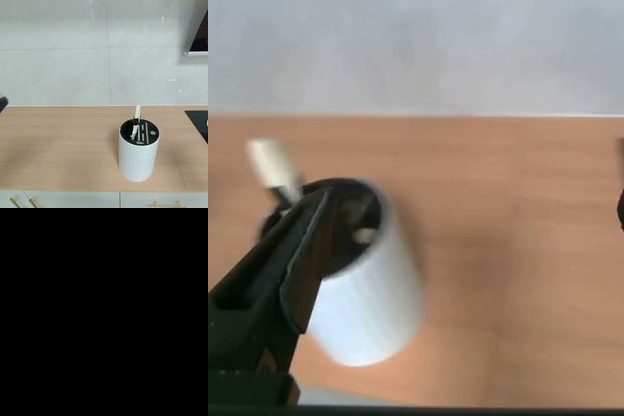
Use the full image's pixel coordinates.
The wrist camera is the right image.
For the log: distance between the holder near (362, 295) and the spot at (468, 74)? I need it in cm. Just the number.
Answer: 54.9
For the log: distance between the spot at (619, 370) and the spot at (377, 36)? I need it in cm. Just the number.
Answer: 71.3
For the log: distance between the spot at (454, 251) and the spot at (238, 229)? I need it in cm. Just the number.
Answer: 42.2
For the log: distance between the spot at (215, 177) and the spot at (558, 222)? I need it in cm. Just the number.
Answer: 74.3
The spot at (377, 36) vs the spot at (619, 370): is the first one nearer the camera? Write 1 for yes and 0 for no.
Answer: 0
What depth would a depth sensor at the camera report for the holder near (362, 295)? I need it in cm. Just the number.
Answer: 40.4
Which one's nearer, the spot at (454, 251) or the spot at (238, 229)?
Answer: spot at (454, 251)
